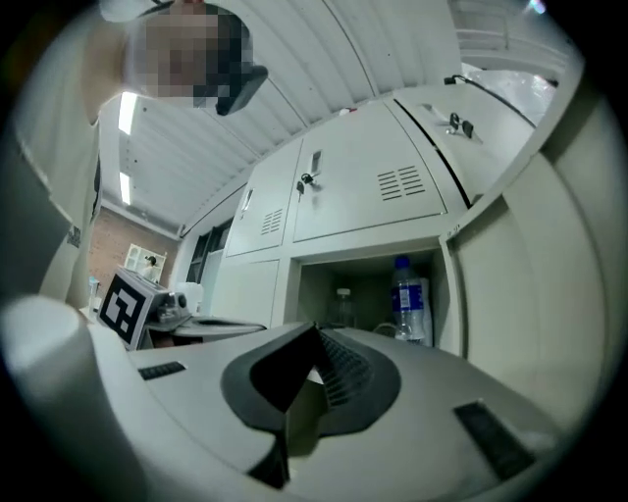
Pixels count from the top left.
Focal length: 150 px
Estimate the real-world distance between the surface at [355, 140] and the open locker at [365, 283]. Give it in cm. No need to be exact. 42 cm
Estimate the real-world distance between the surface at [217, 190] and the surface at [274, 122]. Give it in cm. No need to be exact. 159 cm
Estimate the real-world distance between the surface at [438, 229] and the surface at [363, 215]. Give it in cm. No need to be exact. 11 cm
